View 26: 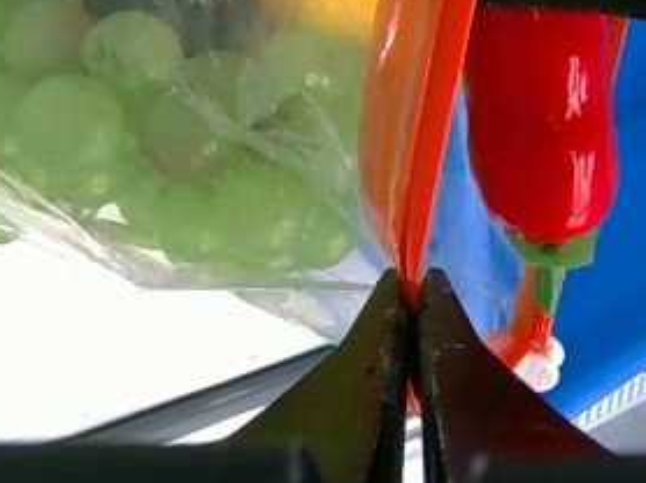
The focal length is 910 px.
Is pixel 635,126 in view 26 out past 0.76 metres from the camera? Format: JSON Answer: {"value": false}
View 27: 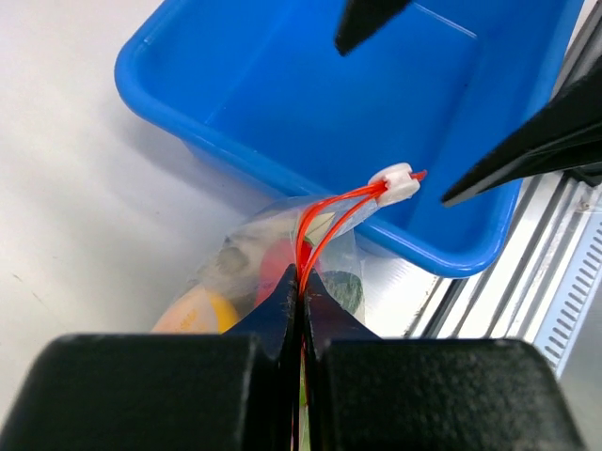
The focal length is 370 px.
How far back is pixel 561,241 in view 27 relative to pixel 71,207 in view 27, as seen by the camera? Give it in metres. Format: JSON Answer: {"value_m": 0.072}
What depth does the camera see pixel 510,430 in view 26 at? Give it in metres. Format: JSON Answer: {"value_m": 0.083}
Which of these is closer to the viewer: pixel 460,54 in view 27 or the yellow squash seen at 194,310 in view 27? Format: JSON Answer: {"value": "yellow squash seen at 194,310 in view 27"}
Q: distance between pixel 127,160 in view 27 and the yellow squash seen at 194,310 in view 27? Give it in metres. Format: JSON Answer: {"value_m": 0.241}
